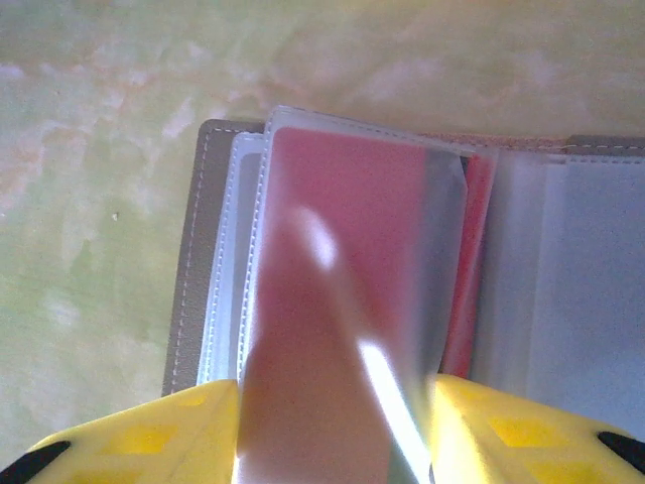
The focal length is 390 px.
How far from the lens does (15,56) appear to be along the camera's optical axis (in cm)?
15.1

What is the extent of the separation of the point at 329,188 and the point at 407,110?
1.33 inches

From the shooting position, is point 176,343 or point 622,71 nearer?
point 622,71

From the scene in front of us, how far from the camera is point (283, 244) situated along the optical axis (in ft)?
0.329

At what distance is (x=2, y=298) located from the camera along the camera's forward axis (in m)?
0.145

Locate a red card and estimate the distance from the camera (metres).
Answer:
[343, 232], 0.098 metres

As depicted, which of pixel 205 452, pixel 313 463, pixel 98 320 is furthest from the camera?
pixel 98 320

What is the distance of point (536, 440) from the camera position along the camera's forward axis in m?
0.069

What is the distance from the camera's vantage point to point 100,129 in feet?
0.453

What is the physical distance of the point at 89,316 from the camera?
0.441 ft

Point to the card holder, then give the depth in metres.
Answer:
(186,283), 0.125 metres

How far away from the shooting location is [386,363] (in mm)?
94

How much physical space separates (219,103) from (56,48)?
0.075 metres

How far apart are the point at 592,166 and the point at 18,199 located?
0.619ft

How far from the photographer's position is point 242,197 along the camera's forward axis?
0.397 feet

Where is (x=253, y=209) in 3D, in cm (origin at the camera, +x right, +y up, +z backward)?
(-2.2, 1.0, -11.9)

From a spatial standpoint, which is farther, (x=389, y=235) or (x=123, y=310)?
(x=123, y=310)

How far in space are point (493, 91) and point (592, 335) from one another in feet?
0.217

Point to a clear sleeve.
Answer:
[233, 253]

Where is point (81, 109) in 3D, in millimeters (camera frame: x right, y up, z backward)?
(-89, 48, -141)
